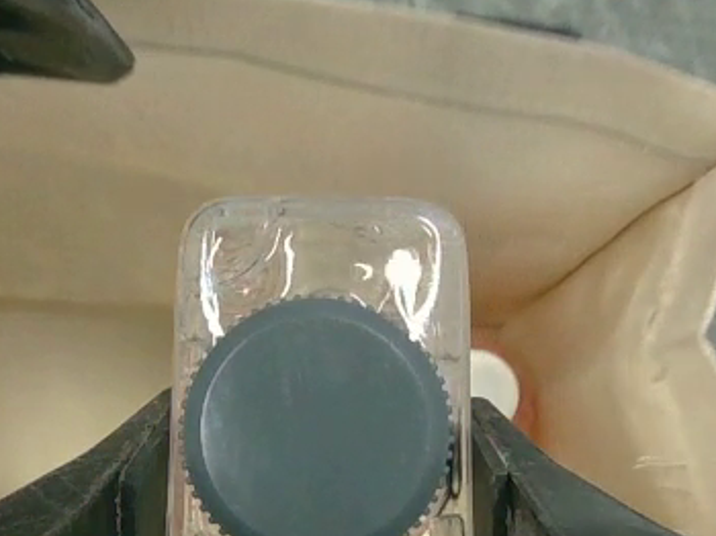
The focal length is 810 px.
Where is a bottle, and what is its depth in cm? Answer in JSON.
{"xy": [320, 500], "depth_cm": 10.1}
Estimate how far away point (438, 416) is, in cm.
10.4
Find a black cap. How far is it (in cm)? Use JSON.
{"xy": [316, 418], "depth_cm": 10.3}
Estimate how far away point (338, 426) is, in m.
0.103
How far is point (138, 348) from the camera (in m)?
0.434
